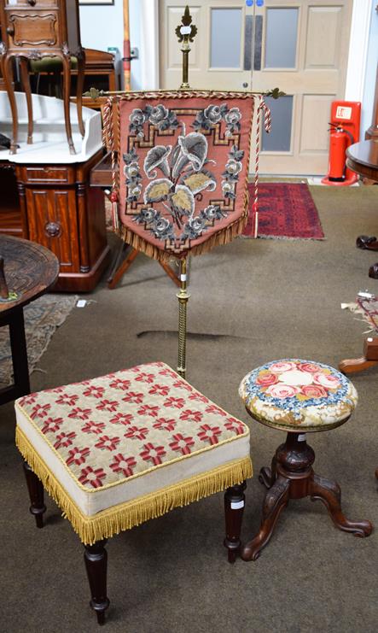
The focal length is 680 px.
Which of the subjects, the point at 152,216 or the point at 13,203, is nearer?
the point at 152,216

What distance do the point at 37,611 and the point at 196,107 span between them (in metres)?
1.50

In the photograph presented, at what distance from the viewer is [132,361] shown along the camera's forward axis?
10.3 feet

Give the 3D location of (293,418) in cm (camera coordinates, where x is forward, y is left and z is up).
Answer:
(183, -28, -27)

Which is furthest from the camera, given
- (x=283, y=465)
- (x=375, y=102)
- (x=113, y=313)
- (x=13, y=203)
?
(x=375, y=102)

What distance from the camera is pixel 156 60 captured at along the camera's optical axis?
21.4 ft

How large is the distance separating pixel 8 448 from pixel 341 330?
5.86ft

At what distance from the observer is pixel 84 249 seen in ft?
12.5

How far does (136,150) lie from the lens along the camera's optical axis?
2098 mm

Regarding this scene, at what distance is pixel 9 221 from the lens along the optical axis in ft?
14.3

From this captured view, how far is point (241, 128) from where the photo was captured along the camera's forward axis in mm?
2104

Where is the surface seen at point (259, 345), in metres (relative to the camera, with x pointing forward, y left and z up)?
(3.32, -0.34, -0.14)

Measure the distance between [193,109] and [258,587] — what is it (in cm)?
140

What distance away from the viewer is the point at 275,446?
2.52 meters

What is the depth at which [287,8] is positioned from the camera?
6301mm

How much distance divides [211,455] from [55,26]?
2.69 metres

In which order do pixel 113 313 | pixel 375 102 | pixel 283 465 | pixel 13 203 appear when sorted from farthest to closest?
pixel 375 102 > pixel 13 203 > pixel 113 313 > pixel 283 465

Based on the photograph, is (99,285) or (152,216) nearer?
(152,216)

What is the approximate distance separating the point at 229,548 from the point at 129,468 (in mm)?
497

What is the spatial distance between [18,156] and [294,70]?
3.74 metres

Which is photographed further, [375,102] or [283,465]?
[375,102]

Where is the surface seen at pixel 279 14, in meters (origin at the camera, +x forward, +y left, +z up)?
(6.32, -0.84, 2.79)

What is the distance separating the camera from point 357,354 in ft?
10.6
